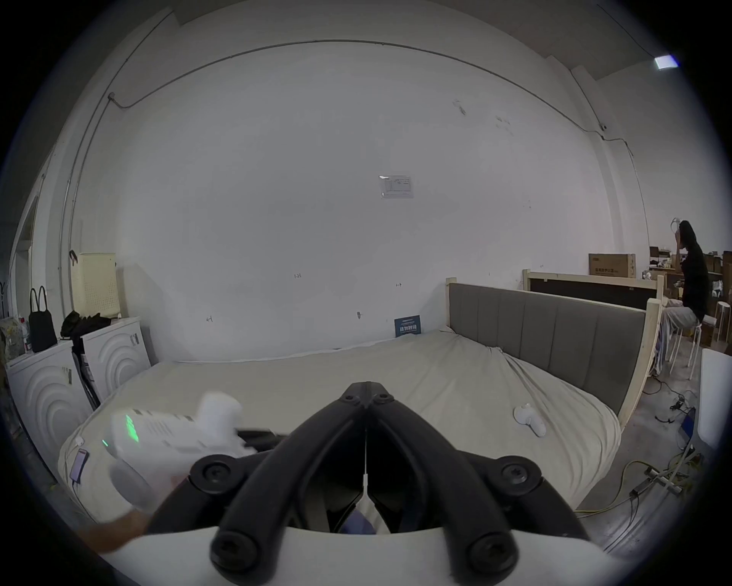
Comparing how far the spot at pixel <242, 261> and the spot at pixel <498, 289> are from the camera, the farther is the spot at pixel <242, 261>.
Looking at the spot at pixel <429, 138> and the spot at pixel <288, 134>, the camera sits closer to the spot at pixel <288, 134>.
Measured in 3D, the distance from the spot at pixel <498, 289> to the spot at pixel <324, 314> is 96 cm.
